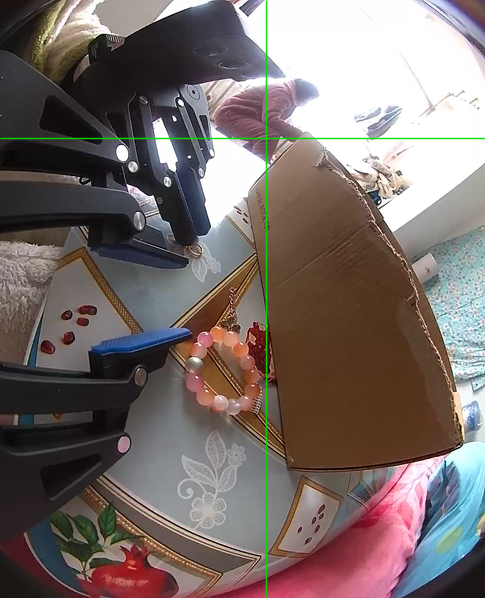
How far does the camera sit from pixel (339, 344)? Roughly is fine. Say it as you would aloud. one hundred twenty-four millimetres
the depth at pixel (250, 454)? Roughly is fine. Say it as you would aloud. one hundred sixteen millimetres
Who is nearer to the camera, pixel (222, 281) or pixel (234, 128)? pixel (222, 281)
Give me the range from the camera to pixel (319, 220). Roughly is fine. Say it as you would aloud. one hundred fifty-nine millimetres
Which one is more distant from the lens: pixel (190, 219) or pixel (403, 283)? pixel (190, 219)
